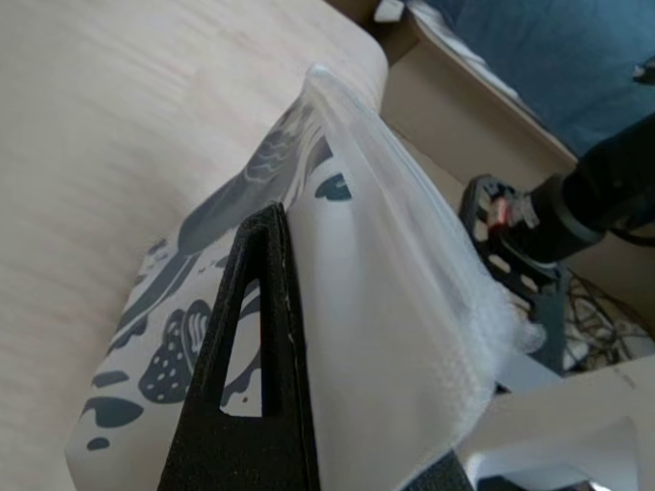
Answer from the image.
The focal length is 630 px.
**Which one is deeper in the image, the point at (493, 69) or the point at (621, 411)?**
the point at (493, 69)

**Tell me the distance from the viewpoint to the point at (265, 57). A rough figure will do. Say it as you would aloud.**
thirty-seven centimetres

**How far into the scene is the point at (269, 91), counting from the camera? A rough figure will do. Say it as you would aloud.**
thirty-six centimetres

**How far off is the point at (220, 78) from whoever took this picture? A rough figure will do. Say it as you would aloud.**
thirty-four centimetres

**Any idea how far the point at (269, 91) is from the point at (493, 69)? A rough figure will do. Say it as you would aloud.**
one hundred twenty-four centimetres

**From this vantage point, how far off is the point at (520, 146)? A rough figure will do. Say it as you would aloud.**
one hundred sixty-six centimetres

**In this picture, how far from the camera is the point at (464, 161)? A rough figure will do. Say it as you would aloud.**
one hundred seventy-six centimetres

